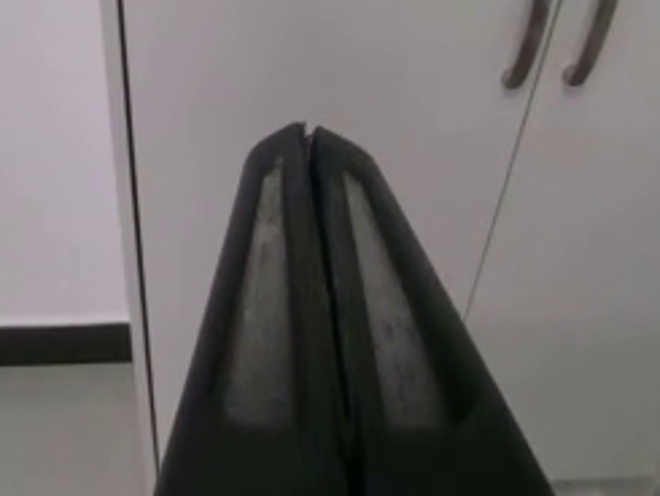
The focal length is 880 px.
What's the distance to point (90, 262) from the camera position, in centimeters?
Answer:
Roughly 91.7 cm.
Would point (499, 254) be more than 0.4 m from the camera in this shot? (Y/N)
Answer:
Y
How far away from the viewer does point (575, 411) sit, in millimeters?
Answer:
It's 770 mm away.
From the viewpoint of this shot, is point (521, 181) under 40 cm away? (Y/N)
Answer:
N
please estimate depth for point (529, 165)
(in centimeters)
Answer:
Depth: 55.5 cm.
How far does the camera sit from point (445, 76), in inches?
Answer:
Depth: 19.3 in.
